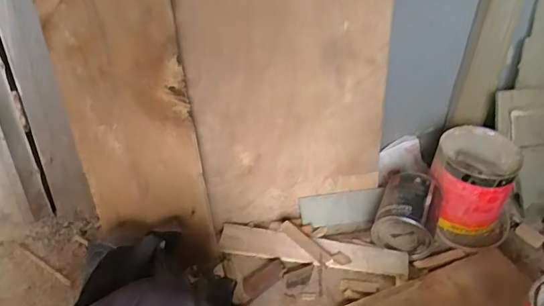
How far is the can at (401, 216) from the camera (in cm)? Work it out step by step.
Endpoints: (422, 173), (396, 250)
Physical size ≈ 15.4 cm
Size in pixels = √((422 - 396)² + (250 - 173)²) = 81 px
Focal length ≈ 460 px
Depth = focal length × physical size / size in pixels = 460 × 15.4 / 81 = 87.5 cm
